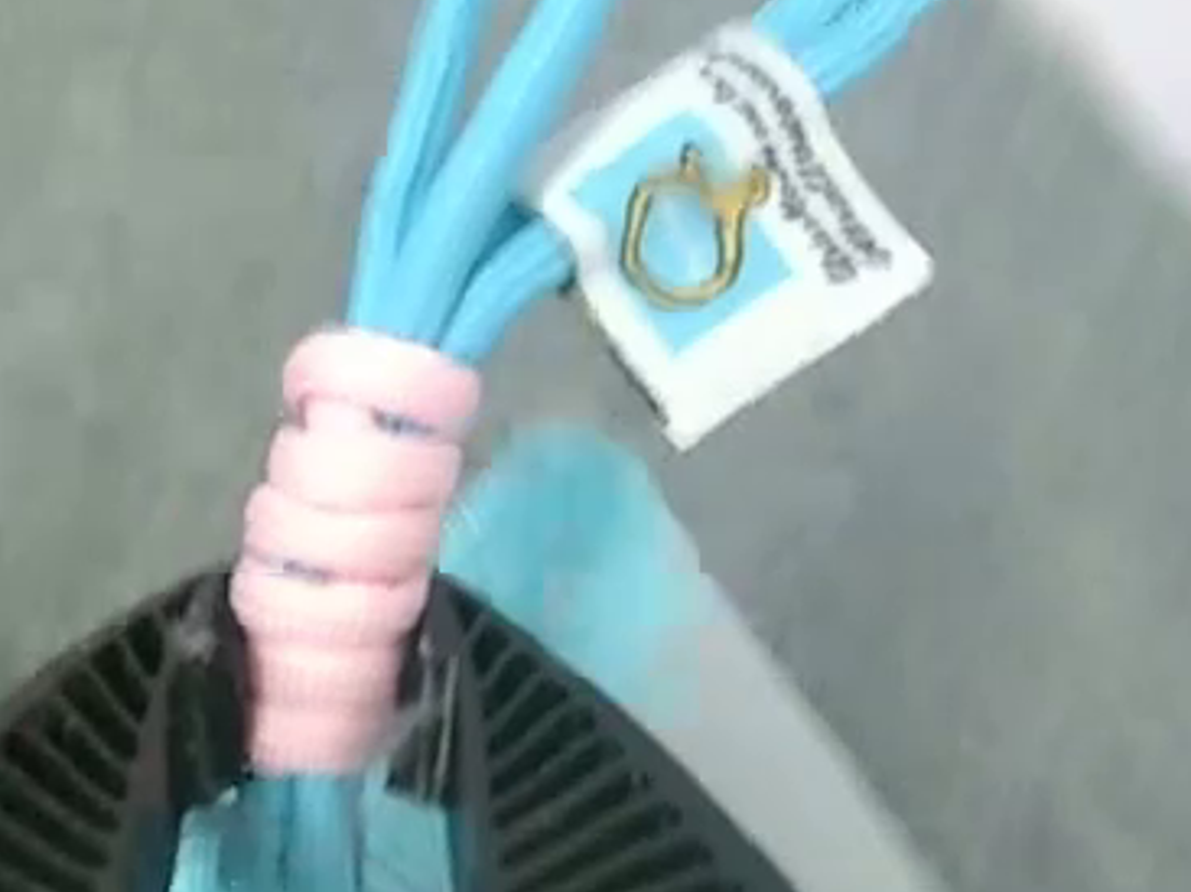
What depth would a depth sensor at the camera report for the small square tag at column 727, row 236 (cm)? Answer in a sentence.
I'd say 12.4 cm.
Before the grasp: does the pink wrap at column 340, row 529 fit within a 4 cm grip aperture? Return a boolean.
true
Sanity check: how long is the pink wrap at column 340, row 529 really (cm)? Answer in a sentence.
It comes to about 3.8 cm.
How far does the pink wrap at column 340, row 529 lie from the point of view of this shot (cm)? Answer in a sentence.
It's roughly 12.2 cm from the lens.
